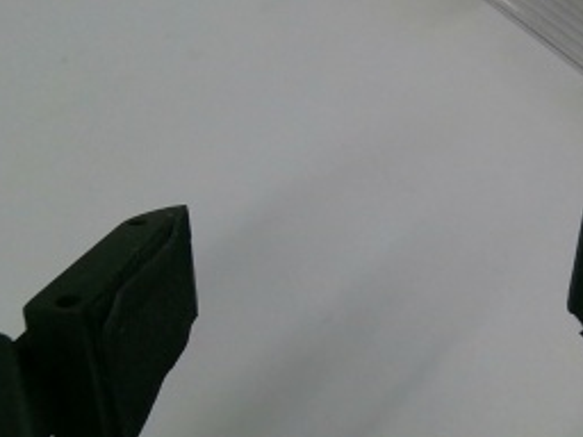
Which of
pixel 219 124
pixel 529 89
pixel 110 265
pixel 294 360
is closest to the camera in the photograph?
pixel 110 265

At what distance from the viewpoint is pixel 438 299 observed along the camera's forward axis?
213 mm

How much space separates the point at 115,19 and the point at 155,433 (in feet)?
0.721

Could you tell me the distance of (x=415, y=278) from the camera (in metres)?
0.217

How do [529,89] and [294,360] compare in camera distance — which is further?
[529,89]

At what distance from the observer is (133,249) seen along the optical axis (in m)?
0.083

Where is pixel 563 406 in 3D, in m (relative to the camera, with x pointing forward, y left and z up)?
(0.191, -0.113, -0.079)

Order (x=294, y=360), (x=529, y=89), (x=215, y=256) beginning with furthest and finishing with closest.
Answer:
(x=529, y=89) > (x=215, y=256) > (x=294, y=360)

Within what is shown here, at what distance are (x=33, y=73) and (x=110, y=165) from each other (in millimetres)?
70

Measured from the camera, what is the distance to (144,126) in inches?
9.96

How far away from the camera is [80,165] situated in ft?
0.790

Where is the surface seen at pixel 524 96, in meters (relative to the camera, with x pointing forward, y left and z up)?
(0.275, -0.136, 0.071)

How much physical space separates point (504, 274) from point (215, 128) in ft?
0.516

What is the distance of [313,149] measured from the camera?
25.0 cm

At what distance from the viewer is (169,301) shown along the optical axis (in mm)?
89

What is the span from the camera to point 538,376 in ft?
0.645

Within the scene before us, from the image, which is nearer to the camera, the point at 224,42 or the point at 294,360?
the point at 294,360

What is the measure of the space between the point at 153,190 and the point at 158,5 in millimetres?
125

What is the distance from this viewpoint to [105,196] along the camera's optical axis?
0.233 m

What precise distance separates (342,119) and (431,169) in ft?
0.175

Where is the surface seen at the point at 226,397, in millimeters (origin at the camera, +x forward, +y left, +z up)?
(191, 24, -69)

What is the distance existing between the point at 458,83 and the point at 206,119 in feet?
0.468

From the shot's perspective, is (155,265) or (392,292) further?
(392,292)
